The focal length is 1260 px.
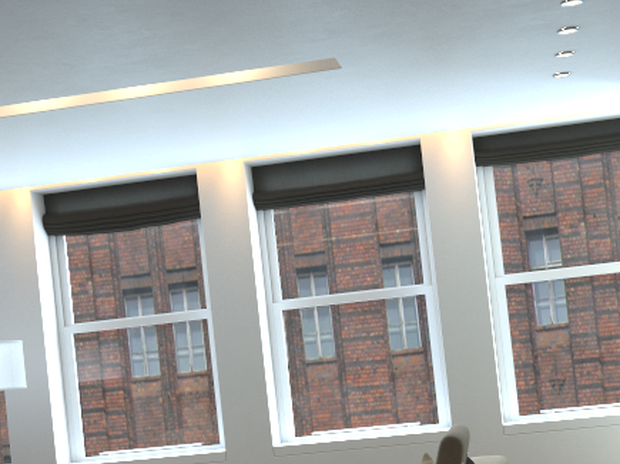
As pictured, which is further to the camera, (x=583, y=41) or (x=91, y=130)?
(x=91, y=130)

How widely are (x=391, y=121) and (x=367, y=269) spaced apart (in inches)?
65.9

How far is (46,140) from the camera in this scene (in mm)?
8516

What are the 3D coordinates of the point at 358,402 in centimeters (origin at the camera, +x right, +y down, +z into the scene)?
(40, 140, 1035)

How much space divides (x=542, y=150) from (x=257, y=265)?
2.47 m

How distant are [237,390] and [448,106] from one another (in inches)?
117

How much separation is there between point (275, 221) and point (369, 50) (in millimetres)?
3803

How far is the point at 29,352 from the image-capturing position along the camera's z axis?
34.5 ft

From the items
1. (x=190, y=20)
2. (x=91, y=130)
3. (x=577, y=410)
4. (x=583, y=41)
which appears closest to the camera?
(x=190, y=20)

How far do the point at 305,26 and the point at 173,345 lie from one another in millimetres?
4876

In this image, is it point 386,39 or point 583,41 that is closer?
point 386,39

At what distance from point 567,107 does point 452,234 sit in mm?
1348

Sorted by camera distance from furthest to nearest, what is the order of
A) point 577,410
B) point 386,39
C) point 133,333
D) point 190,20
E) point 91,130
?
1. point 133,333
2. point 577,410
3. point 91,130
4. point 386,39
5. point 190,20

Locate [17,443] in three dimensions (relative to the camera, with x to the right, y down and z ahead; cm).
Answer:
(-245, 177, 1046)

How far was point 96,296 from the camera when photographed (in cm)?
1084

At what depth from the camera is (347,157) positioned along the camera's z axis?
10.5 m

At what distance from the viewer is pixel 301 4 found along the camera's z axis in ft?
19.5

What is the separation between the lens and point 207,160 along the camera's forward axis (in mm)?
10030

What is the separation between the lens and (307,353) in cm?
1045

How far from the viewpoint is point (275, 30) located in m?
6.36

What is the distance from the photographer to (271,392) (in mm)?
10303

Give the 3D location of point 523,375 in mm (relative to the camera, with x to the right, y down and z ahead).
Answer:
(1723, 1155, 10142)

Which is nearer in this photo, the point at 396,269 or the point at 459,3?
the point at 459,3
